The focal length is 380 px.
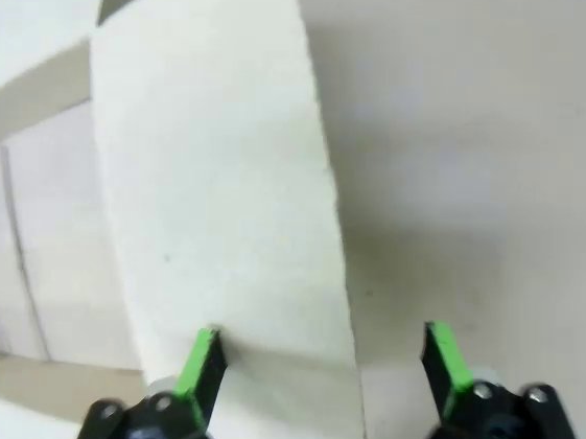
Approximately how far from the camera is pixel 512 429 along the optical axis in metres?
0.09

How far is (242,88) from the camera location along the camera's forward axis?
0.14 metres

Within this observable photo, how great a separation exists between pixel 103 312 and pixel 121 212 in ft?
0.60

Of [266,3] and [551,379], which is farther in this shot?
[551,379]

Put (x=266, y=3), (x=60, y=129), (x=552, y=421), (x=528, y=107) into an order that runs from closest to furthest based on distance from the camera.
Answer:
(x=552, y=421)
(x=266, y=3)
(x=528, y=107)
(x=60, y=129)

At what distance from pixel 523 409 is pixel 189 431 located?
0.331ft

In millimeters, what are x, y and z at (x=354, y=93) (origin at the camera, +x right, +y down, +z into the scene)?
(41, -85, 244)

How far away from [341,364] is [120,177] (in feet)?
0.43

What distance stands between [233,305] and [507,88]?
0.739ft

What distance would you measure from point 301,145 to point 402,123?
0.418 ft

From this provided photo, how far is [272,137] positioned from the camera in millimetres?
142

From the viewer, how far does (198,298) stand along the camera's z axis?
0.16 m

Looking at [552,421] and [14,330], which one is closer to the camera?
[552,421]

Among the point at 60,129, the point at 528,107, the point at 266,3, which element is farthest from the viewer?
the point at 60,129

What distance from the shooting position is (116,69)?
164 mm

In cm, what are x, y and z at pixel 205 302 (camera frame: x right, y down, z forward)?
(-3.9, 3.7, 16.1)

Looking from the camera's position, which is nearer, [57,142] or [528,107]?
[528,107]

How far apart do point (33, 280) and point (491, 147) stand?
0.43 meters

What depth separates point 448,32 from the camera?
0.739 ft

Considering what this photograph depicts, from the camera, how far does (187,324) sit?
0.17 m

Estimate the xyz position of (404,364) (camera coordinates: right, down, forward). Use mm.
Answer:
(83, 107, 258)

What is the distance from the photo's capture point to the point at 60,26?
183 mm

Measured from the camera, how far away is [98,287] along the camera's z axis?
30.4cm
